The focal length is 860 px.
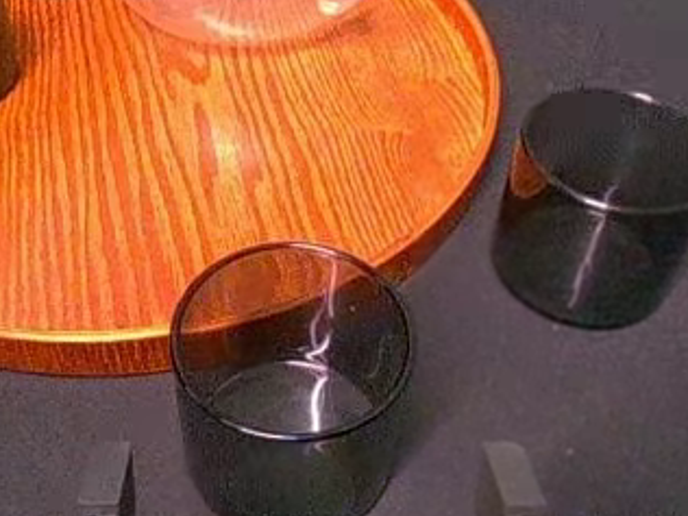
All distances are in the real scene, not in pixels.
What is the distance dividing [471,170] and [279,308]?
0.108 m

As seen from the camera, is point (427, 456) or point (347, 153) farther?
point (347, 153)

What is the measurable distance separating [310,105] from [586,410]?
17.9cm

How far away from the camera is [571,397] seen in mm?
289

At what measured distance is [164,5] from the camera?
39.0 centimetres

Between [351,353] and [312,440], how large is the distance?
72 millimetres

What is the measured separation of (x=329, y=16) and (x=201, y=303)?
196mm

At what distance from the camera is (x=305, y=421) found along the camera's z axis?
0.273m

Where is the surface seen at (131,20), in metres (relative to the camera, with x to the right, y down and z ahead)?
(-0.108, -0.121, 0.425)

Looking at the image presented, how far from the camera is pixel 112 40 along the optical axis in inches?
16.23

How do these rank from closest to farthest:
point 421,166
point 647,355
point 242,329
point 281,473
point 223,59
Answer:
point 281,473 < point 242,329 < point 647,355 < point 421,166 < point 223,59

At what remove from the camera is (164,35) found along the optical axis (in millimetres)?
417

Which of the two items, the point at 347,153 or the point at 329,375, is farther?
the point at 347,153

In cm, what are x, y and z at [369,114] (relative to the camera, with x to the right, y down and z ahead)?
(1.1, -6.4, 38.1)

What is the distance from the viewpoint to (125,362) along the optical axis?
277 millimetres

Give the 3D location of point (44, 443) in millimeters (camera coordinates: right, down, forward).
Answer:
(-93, 58, 264)

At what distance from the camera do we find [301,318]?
27.4cm

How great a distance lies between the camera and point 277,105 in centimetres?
38.2

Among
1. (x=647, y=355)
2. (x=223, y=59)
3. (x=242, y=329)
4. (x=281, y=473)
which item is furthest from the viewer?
(x=223, y=59)

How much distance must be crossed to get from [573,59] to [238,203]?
0.618ft

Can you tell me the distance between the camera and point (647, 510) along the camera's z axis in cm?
26.4

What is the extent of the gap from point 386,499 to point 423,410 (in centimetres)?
3.4

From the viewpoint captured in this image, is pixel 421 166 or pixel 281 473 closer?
pixel 281 473
